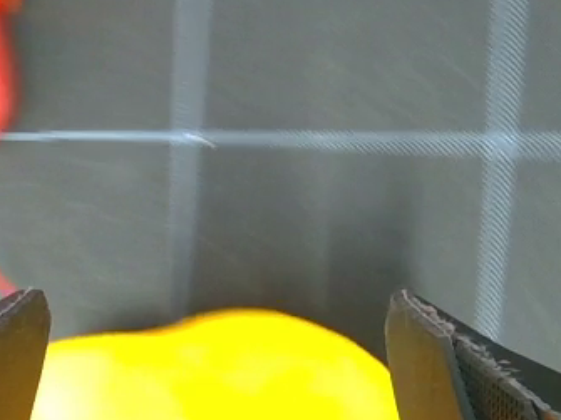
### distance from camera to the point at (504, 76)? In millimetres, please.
I'd say 211 mm.

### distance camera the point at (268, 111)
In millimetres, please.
223 mm.

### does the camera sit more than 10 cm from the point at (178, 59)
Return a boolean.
true

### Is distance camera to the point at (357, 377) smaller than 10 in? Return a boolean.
true

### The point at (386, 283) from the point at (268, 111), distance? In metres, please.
The distance is about 0.069 m.

